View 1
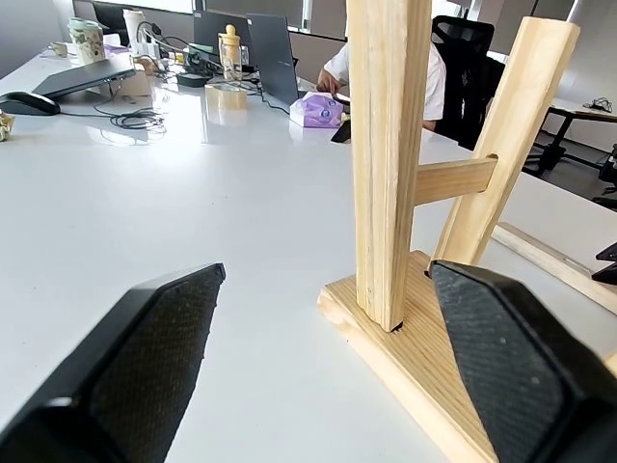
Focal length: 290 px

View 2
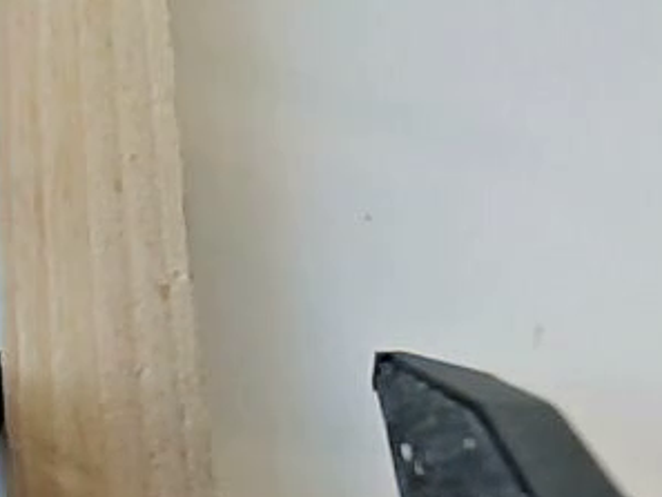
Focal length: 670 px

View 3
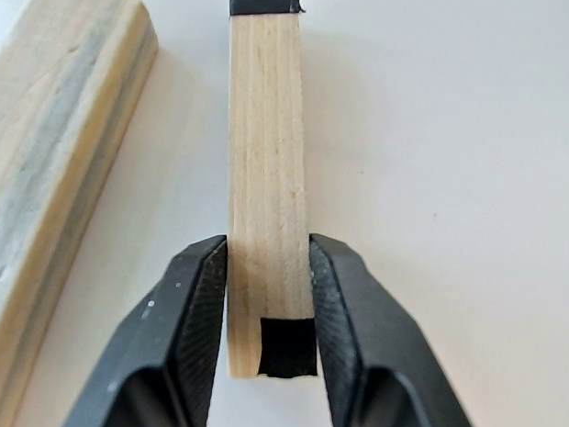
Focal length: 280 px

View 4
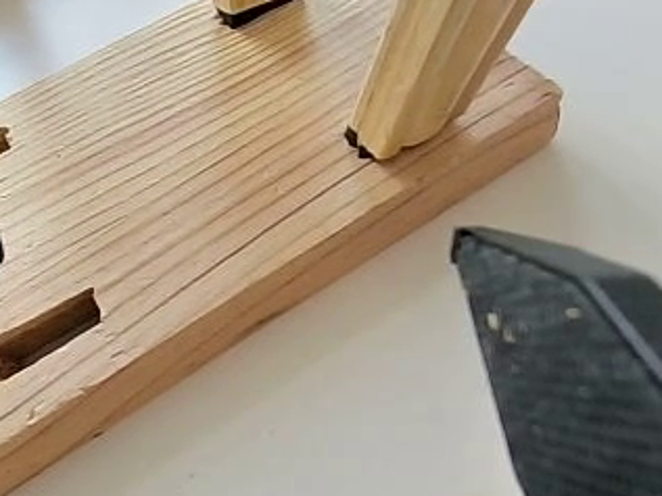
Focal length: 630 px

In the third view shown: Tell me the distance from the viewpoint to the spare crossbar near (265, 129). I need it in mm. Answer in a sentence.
The spare crossbar near (265, 129) sits about 106 millimetres away.
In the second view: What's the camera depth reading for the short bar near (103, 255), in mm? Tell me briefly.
About 91 millimetres.
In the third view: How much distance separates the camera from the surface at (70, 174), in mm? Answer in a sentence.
I'd say 101 millimetres.
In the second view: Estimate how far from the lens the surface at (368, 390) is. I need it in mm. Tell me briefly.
Close to 111 millimetres.
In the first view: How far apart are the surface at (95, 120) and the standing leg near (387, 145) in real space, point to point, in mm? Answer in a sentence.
It comes to 742 millimetres.
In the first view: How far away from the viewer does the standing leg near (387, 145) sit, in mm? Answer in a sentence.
The camera is 150 millimetres from the standing leg near (387, 145).
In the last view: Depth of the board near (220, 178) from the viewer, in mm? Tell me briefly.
205 millimetres or so.
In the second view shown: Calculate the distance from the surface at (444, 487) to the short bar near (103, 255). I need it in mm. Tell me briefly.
Looks like 54 millimetres.
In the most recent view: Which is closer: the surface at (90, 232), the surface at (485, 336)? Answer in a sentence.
The surface at (485, 336) sits closer.
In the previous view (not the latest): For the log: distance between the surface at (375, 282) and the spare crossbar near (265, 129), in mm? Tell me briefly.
Estimated: 69 millimetres.
